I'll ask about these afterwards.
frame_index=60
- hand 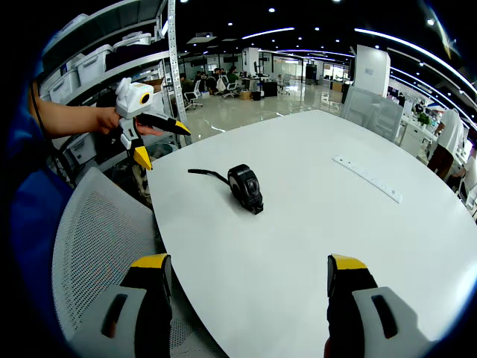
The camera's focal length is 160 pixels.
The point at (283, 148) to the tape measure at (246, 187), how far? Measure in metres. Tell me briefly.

Just about 0.314m.

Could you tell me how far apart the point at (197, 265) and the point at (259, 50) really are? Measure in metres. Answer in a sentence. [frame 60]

They're about 7.210m apart.

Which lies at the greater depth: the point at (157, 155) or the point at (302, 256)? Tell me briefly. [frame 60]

The point at (157, 155), I'd say.

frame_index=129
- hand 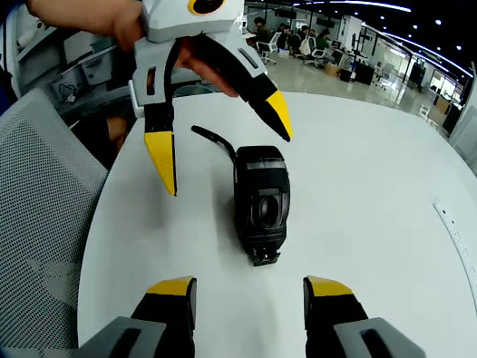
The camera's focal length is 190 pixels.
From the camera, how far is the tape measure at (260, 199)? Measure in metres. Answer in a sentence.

Its depth is about 0.148m.

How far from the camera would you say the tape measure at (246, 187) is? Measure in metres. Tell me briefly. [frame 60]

Close to 0.323m.

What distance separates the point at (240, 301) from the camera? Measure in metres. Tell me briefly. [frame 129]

Estimated at 0.149m.

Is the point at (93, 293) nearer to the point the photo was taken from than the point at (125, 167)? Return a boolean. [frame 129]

true

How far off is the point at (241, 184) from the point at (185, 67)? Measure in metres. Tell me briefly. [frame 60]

Straight line: 7.130m.

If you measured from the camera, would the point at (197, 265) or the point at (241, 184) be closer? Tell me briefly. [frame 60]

The point at (197, 265), by the look of it.

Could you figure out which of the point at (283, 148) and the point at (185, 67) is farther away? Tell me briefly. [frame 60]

Probably the point at (185, 67).

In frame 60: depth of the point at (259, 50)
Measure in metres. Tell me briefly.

Roughly 4.774m from the viewpoint.

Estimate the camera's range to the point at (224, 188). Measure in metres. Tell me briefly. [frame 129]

0.245m or so.

